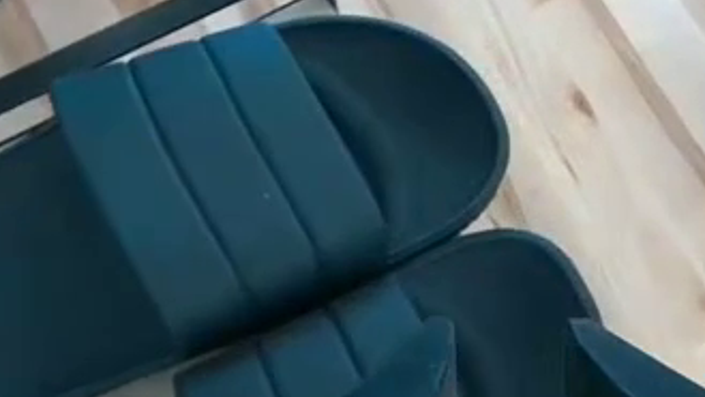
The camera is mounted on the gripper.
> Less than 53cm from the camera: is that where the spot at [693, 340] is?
Yes.
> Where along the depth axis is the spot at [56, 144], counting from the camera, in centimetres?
Depth: 23.9cm.
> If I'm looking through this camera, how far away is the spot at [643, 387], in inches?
Estimated at 3.0in.
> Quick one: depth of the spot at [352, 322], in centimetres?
19.6cm from the camera.
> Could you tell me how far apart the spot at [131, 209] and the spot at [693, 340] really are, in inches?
About 12.4in.
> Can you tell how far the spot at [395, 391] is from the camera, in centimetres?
7.7cm from the camera.
